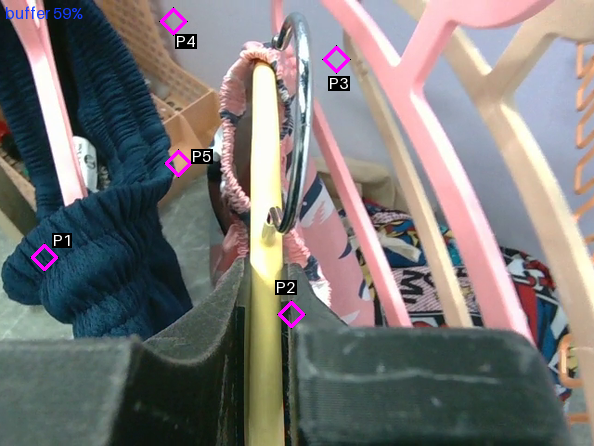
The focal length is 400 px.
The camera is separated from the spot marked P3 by 56.3 centimetres.
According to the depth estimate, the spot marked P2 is 9.3 centimetres from the camera.
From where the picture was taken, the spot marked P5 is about 67.1 centimetres away.
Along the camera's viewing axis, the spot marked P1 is 18.2 centimetres out.
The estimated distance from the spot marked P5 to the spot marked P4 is 25.1 centimetres.
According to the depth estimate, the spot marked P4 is 68.8 centimetres from the camera.
